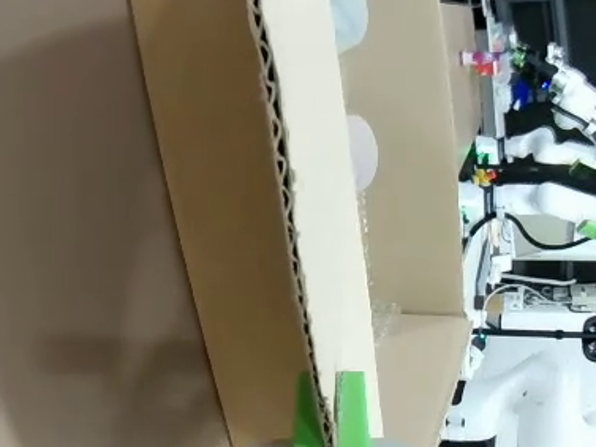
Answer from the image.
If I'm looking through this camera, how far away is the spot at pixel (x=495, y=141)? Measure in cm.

277.2

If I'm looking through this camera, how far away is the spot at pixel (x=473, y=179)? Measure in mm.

2205

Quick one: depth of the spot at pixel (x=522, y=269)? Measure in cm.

484.0

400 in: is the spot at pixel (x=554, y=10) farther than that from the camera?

no

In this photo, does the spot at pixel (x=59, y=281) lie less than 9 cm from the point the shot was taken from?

no

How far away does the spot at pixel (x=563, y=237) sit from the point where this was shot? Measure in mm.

2044

